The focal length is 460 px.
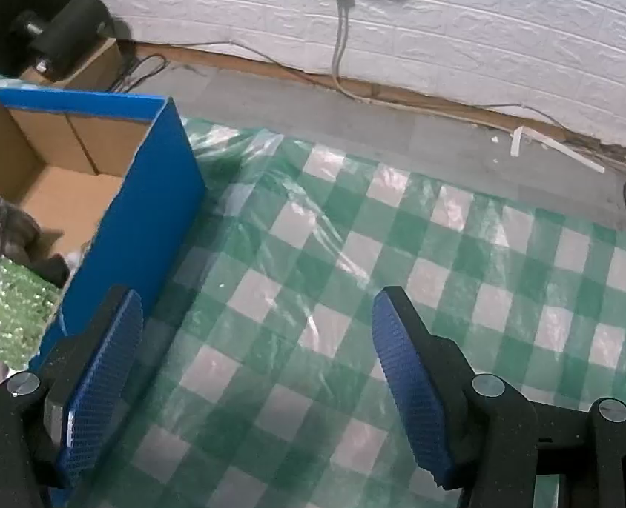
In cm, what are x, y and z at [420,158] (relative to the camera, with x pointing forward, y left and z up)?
(89.1, -21.8, 18.5)

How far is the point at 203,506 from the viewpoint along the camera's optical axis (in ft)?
0.908

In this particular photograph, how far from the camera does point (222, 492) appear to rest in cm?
28.4

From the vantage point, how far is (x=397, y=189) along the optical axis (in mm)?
391

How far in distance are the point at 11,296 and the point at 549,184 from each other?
927mm

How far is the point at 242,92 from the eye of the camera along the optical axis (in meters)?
0.997

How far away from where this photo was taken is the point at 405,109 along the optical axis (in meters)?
0.952

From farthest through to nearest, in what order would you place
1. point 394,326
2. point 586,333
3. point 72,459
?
point 586,333 > point 394,326 > point 72,459

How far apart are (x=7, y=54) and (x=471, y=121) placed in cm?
109.4

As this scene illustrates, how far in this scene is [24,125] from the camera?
1.279 ft

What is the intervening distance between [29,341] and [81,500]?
122mm

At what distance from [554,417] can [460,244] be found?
305mm

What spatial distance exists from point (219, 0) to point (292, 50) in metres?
0.201

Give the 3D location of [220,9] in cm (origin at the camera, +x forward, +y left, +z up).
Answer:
(89.5, 19.7, 53.9)

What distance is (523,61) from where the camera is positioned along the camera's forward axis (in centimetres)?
77.0

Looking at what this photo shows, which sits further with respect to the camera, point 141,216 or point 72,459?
point 141,216

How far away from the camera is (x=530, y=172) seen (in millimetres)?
866

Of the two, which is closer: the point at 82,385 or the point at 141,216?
the point at 82,385

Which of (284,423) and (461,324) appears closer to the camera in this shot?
(284,423)

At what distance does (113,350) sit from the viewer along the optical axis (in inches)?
3.78

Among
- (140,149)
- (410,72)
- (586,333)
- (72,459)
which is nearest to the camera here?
(72,459)

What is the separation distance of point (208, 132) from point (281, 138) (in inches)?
3.17

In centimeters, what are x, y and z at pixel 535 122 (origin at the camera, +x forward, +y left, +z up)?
(88.6, -49.1, 26.4)
